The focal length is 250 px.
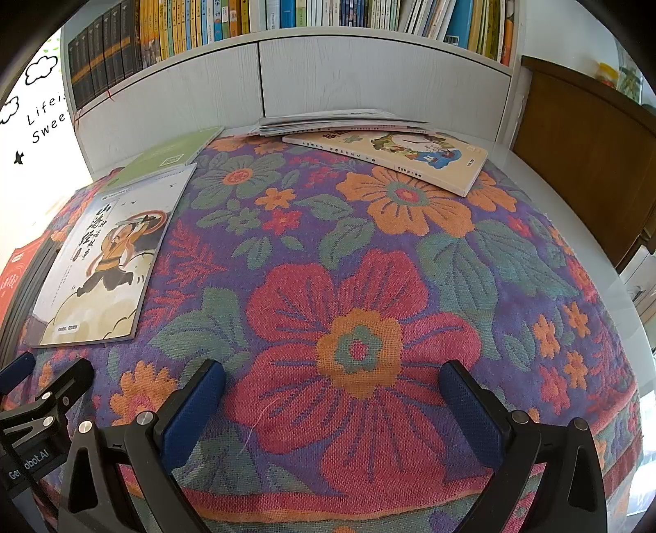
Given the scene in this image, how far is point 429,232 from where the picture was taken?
6.37 inches

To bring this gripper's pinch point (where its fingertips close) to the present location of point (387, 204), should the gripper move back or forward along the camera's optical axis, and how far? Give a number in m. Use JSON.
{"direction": "forward", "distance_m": 0.053}

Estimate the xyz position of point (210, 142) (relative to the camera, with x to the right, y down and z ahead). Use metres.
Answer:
(-0.187, -0.229, 0.309)

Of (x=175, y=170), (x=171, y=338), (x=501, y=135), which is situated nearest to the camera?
(x=171, y=338)

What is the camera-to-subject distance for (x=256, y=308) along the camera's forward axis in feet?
0.418

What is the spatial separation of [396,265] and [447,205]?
3.61 inches

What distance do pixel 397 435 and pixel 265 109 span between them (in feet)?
1.642

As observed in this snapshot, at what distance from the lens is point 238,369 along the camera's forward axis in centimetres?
10.7

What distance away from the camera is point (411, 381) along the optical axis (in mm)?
103

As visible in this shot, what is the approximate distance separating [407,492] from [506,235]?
0.191 metres

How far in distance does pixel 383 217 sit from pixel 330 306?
84 millimetres

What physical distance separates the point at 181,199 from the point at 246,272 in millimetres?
131

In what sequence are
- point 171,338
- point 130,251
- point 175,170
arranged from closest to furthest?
1. point 171,338
2. point 130,251
3. point 175,170

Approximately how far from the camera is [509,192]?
8.42 inches

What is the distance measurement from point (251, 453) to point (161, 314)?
0.093 meters

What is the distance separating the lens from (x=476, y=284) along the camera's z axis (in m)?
0.134

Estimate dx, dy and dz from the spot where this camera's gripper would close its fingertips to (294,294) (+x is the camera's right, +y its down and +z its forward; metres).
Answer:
(-0.021, -0.035, 0.003)

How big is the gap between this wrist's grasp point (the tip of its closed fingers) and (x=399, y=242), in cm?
8.3

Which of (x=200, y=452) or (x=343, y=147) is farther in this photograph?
(x=343, y=147)

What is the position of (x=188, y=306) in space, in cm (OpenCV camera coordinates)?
(-8.1, 0.9, 12.6)

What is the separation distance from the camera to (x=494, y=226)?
0.559ft

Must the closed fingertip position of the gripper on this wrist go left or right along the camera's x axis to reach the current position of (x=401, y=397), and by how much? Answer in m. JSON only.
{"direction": "right", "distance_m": 0.029}

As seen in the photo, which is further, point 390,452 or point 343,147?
point 343,147

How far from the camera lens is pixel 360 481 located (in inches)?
3.04

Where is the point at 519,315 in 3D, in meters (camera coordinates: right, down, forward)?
(0.113, 0.014, 0.121)

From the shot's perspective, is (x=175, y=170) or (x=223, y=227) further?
(x=175, y=170)

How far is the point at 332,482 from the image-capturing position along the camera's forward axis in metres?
0.077
